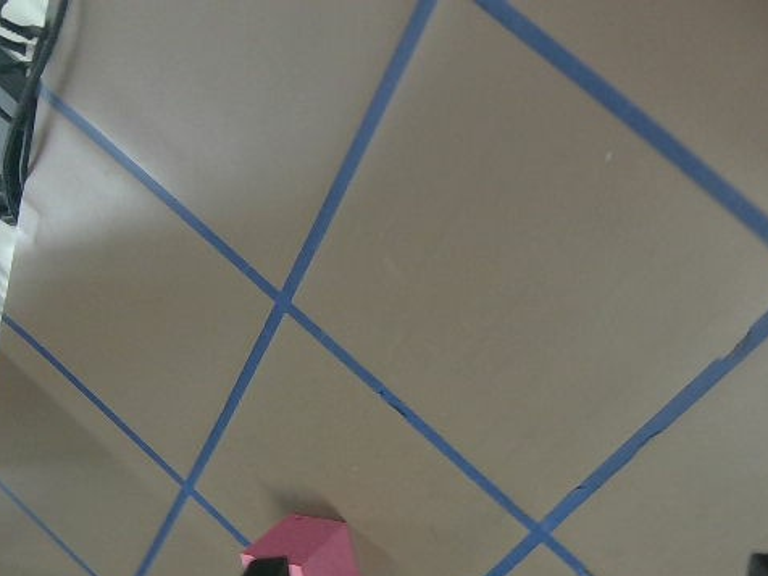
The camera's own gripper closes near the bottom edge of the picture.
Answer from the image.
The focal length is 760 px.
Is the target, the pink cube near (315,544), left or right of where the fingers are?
Left.
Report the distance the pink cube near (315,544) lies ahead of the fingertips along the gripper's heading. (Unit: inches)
14.4 in.
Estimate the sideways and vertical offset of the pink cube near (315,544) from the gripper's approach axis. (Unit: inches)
5.0 in to the left and 6.2 in down.
